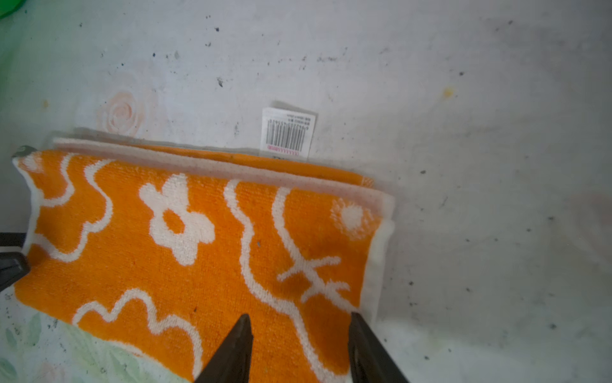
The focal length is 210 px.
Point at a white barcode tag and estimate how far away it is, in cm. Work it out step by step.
Position in the image: (287, 132)
Endpoints: (261, 128), (312, 136)
Span in the image = √((312 - 261)² + (136 - 128)²) = 52 px
Physical span ≈ 3.1 cm
Distance = focal length · physical span / span in the image = 210 · 3.1 / 52 = 12.5 cm
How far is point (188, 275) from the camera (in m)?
0.126
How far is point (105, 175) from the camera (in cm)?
13.1
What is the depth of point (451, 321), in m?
0.105
